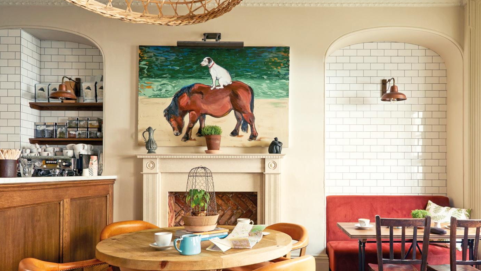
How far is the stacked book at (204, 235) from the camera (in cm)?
250.2
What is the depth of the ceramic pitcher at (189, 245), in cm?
192.2
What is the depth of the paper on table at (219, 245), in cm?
209.0
